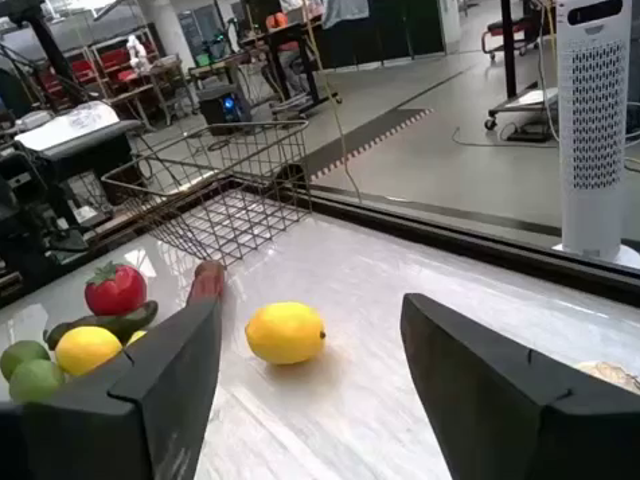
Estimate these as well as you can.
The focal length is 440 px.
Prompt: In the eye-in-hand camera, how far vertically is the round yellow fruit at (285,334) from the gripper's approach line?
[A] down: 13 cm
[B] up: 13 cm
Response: A

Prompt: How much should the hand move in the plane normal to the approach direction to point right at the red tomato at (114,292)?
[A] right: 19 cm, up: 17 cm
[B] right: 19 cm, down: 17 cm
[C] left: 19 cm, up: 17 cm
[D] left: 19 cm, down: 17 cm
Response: D

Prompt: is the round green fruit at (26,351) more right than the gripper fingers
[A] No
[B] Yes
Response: A

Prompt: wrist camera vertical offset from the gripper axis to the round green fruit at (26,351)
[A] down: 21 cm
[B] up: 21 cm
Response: A

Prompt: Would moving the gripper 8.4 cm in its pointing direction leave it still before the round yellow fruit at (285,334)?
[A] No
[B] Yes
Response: B

